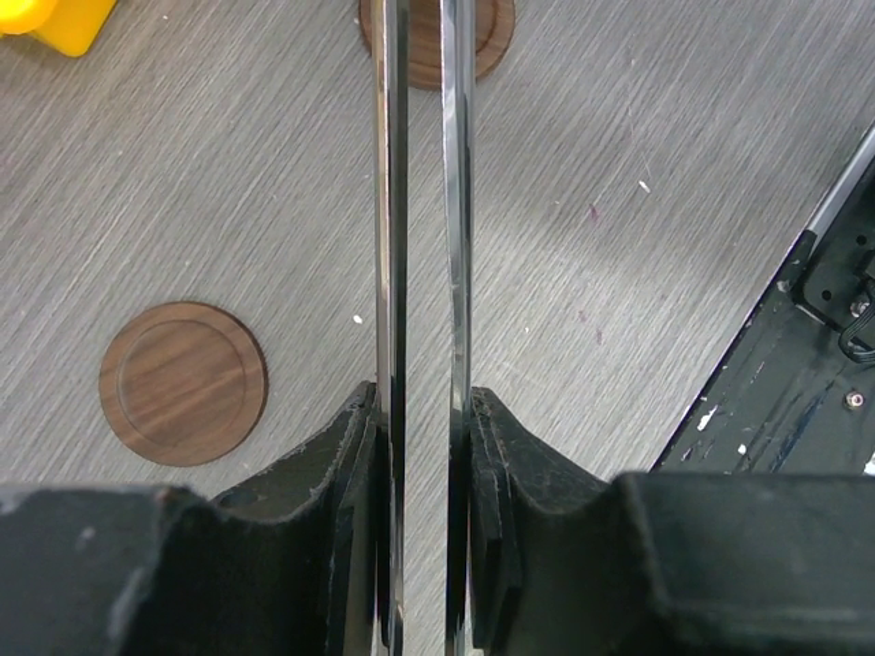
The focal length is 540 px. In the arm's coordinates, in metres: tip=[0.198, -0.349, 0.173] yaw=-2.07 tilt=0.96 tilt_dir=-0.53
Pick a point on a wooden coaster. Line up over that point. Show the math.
Wooden coaster: at (183, 372)
Spot straight below the gripper: (415, 384)
Gap right in the image ≈ -0.126 m
Gap up in the image ≈ 0.007 m
Image right, in the arm's axes = (cos(yaw), sin(yaw)) = (cos(-2.07), sin(-2.07)) = (-0.479, -0.878)
Image up, in the arm's axes = (-sin(yaw), cos(yaw)) = (0.878, -0.479)
Move = gap right · image right + gap up · image up = -0.126 · (-0.479, -0.878) + 0.007 · (0.878, -0.479) = (0.067, 0.107) m
New position = tip + move = (0.198, -0.349) + (0.067, 0.107) = (0.265, -0.242) m
Distance to move = √(0.067² + 0.107²) = 0.126 m
Lined up before the move (within 0.02 m)? 0.126 ≥ 0.02, so no
